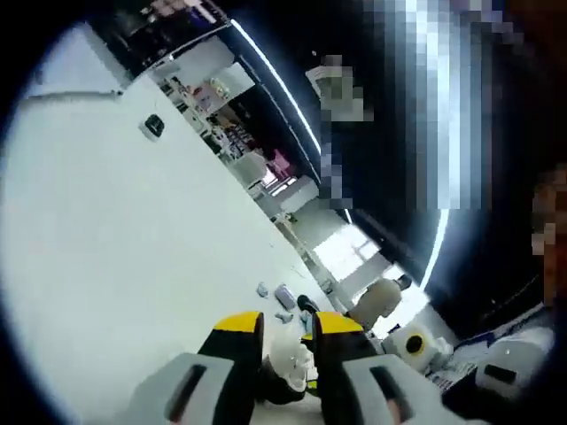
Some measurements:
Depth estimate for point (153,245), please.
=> 0.128 meters
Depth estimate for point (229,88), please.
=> 2.914 meters
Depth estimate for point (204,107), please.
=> 2.843 meters
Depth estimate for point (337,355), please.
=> 0.058 meters
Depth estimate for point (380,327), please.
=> 3.562 meters
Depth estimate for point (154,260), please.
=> 0.119 meters
